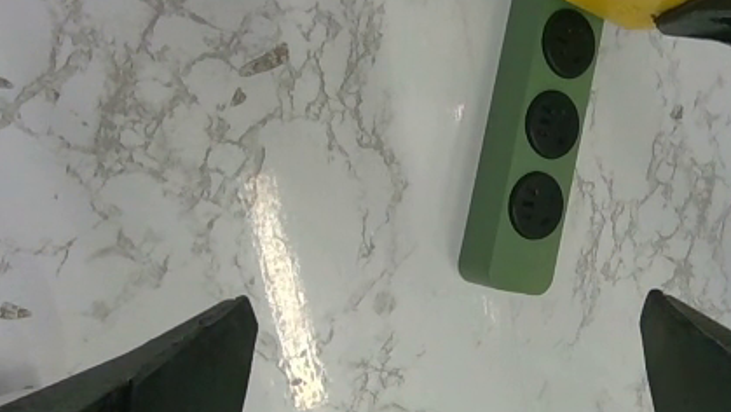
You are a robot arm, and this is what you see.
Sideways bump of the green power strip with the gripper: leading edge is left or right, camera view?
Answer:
right
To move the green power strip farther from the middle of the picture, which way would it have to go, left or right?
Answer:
right
